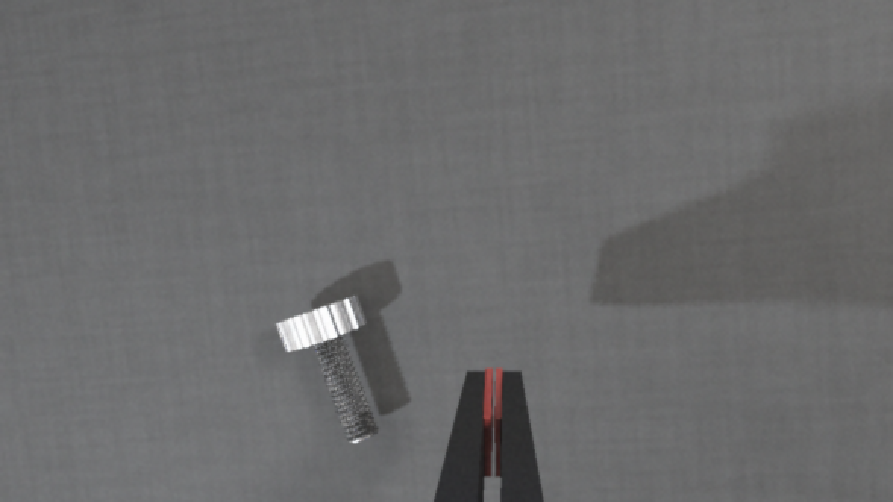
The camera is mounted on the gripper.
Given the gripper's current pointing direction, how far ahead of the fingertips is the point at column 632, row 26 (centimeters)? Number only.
7.0

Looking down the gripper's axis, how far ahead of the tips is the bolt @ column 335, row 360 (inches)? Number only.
1.4

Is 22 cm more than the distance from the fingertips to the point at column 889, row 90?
yes

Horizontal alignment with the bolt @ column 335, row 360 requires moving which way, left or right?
left

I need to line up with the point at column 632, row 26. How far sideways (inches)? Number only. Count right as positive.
1.4

